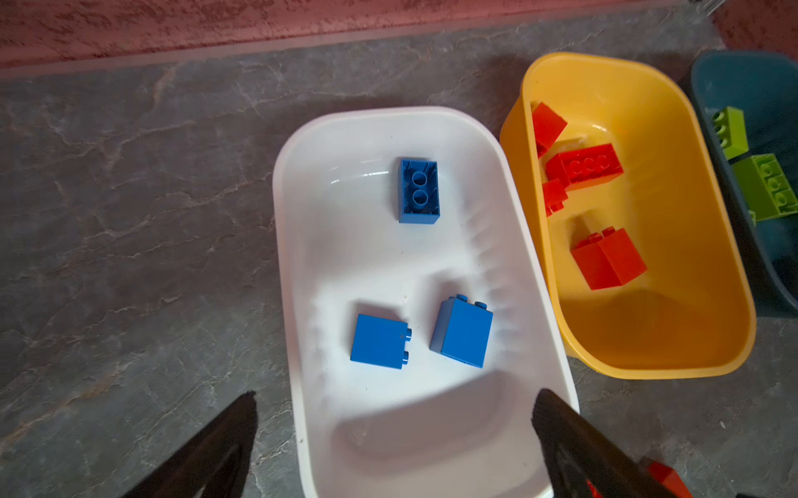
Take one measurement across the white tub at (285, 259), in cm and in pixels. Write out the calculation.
Actual size ≈ 16.4 cm
Edge pixels: (283, 320), (548, 295)
Size in pixels = √((548 − 283)² + (320 − 295)²) = 266 px
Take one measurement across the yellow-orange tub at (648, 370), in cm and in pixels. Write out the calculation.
Actual size ≈ 24.7 cm
Edge pixels: (575, 53), (677, 379)
Size in pixels = √((677 − 575)² + (379 − 53)²) = 342 px
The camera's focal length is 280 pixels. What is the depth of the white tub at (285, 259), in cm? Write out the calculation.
Distance = focal length × actual size ÷ size in pixels = 280 × 16.4 ÷ 266 = 17.3 cm
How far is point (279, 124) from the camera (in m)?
0.260
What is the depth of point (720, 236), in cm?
22.1
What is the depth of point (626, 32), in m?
0.358
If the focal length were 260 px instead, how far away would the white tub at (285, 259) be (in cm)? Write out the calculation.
Distance = focal length × actual size ÷ size in pixels = 260 × 16.4 ÷ 266 = 16.0 cm
